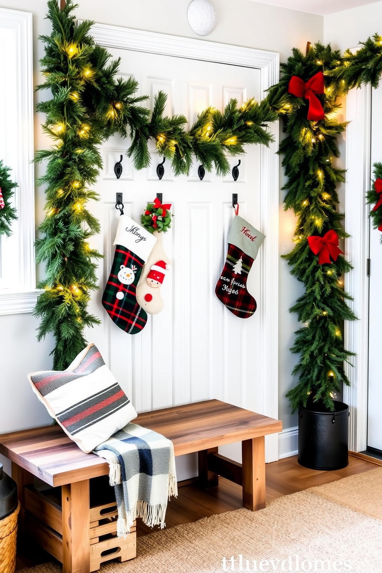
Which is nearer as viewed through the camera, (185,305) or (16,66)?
(16,66)

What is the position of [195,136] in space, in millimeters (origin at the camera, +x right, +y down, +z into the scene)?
(21, -728, 2883)

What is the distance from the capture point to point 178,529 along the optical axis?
257cm

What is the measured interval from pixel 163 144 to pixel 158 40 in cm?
52

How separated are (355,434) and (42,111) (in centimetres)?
247

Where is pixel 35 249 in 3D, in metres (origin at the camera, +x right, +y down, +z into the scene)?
(-0.67, -0.16, 2.57)

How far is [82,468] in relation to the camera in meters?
2.12

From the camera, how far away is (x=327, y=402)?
3.28 m

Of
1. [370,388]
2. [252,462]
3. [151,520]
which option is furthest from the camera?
[370,388]

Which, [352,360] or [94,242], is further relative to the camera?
[352,360]

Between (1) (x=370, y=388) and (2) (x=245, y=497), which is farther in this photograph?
(1) (x=370, y=388)

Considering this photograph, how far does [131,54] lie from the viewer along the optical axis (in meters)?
2.81

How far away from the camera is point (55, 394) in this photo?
7.46ft

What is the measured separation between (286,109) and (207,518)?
2.10m

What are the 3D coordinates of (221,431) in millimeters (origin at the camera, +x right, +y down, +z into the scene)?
(134, 634, 2598)

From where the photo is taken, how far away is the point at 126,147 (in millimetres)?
2826

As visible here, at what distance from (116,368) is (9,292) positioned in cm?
65

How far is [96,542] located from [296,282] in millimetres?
1858

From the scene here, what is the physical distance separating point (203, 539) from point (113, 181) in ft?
5.39

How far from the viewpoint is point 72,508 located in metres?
2.15

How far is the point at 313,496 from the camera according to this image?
2.91 m

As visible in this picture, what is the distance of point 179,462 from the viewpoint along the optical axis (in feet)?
10.2

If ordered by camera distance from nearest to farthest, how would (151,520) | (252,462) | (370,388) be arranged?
(151,520)
(252,462)
(370,388)
